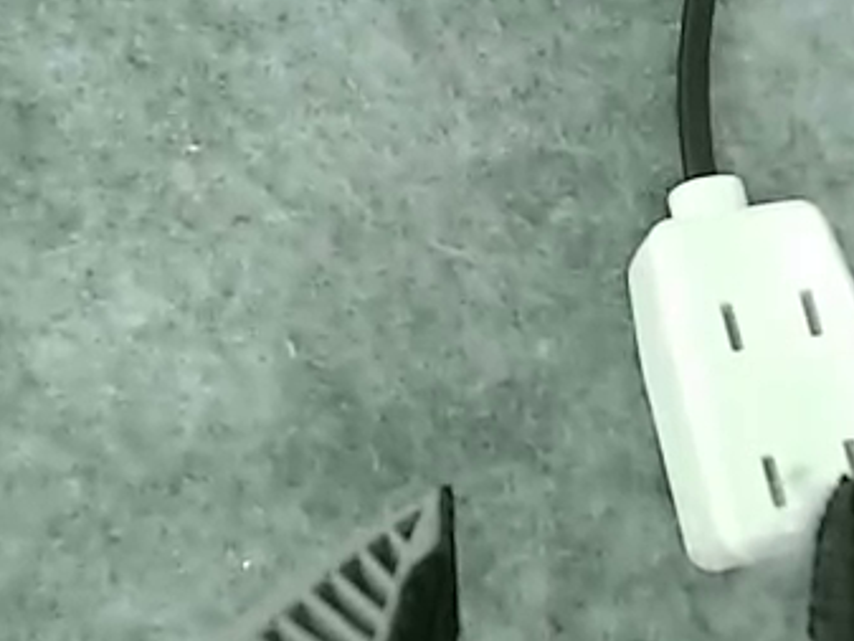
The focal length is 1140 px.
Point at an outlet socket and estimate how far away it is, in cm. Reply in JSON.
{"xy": [769, 376], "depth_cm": 15.8}
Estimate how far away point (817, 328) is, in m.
0.161
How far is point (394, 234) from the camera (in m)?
0.174
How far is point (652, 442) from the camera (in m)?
0.174
